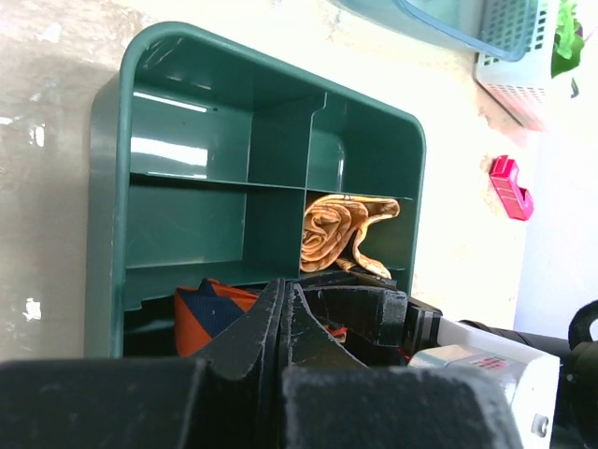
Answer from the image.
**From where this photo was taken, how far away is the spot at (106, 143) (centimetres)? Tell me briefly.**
16.6cm or so.

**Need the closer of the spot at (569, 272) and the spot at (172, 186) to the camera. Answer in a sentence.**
The closer one is the spot at (172, 186).

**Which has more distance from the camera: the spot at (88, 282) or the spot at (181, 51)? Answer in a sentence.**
It's the spot at (88, 282).

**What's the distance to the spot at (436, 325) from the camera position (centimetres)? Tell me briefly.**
Roughly 18.8cm from the viewpoint.

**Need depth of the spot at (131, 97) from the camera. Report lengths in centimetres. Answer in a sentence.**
That's 14.6cm.

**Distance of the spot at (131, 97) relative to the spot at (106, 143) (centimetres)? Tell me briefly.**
3.1cm

